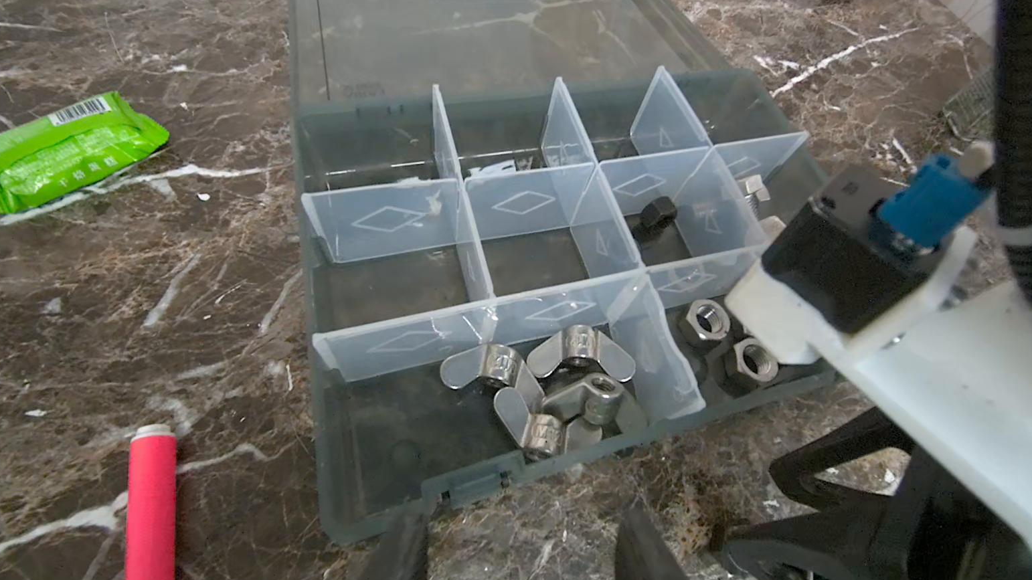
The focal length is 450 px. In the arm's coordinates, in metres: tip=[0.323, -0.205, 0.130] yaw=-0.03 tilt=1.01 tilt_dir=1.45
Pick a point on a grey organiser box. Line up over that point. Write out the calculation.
Grey organiser box: at (335, 471)
Spot straight below the gripper: (474, 556)
Gap right in the image: about -0.058 m
Gap up in the image: about 0.026 m
Image right, in the arm's axes = (cos(yaw), sin(yaw)) = (cos(-0.03), sin(-0.03)) = (1.000, -0.030)
Image up, in the arm's axes = (-sin(yaw), cos(yaw)) = (0.030, 1.000)
Move = gap right * image right + gap up * image up = -0.058 * (1.000, -0.030) + 0.026 * (0.030, 1.000) = (-0.057, 0.028) m
Goal = tip + move = (0.323, -0.205) + (-0.057, 0.028) = (0.266, -0.177) m
Distance to move = sqrt((-0.057)^2 + 0.028^2) = 0.064 m
Lined up to begin with (within 0.02 m)? 0.064 >= 0.02, so no
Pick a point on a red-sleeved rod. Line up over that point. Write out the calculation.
Red-sleeved rod: at (148, 548)
Spot straight below the gripper: (474, 556)
Gap right in the image: about -0.126 m
Gap up in the image: about 0.003 m
Image right, in the arm's axes = (cos(yaw), sin(yaw)) = (cos(-0.03), sin(-0.03)) = (1.000, -0.030)
Image up, in the arm's axes = (-sin(yaw), cos(yaw)) = (0.030, 1.000)
Move = gap right * image right + gap up * image up = -0.126 * (1.000, -0.030) + 0.003 * (0.030, 1.000) = (-0.126, 0.007) m
Goal = tip + move = (0.323, -0.205) + (-0.126, 0.007) = (0.197, -0.198) m
Distance to move = sqrt((-0.126)^2 + 0.007^2) = 0.126 m
Lined up to begin with (within 0.02 m)? 0.126 >= 0.02, so no
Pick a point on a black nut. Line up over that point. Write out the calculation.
Black nut: at (654, 217)
Spot straight below the gripper: (474, 556)
Gap right in the image: about 0.100 m
Gap up in the image: about 0.168 m
Image right, in the arm's axes = (cos(yaw), sin(yaw)) = (cos(-0.03), sin(-0.03)) = (1.000, -0.030)
Image up, in the arm's axes = (-sin(yaw), cos(yaw)) = (0.030, 1.000)
Move = gap right * image right + gap up * image up = 0.100 * (1.000, -0.030) + 0.168 * (0.030, 1.000) = (0.105, 0.165) m
Goal = tip + move = (0.323, -0.205) + (0.105, 0.165) = (0.428, -0.040) m
Distance to move = sqrt(0.105^2 + 0.165^2) = 0.196 m
Lined up to begin with (within 0.02 m)? 0.196 >= 0.02, so no
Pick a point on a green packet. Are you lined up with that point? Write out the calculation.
Green packet: at (67, 149)
Spot straight below the gripper: (474, 556)
Gap right in the image: about -0.225 m
Gap up in the image: about 0.176 m
Image right, in the arm's axes = (cos(yaw), sin(yaw)) = (cos(-0.03), sin(-0.03)) = (1.000, -0.030)
Image up, in the arm's axes = (-sin(yaw), cos(yaw)) = (0.030, 1.000)
Move = gap right * image right + gap up * image up = -0.225 * (1.000, -0.030) + 0.176 * (0.030, 1.000) = (-0.220, 0.183) m
Goal = tip + move = (0.323, -0.205) + (-0.220, 0.183) = (0.103, -0.022) m
Distance to move = sqrt((-0.220)^2 + 0.183^2) = 0.286 m
Lined up (within 0.02 m)? 0.286 >= 0.02, so no
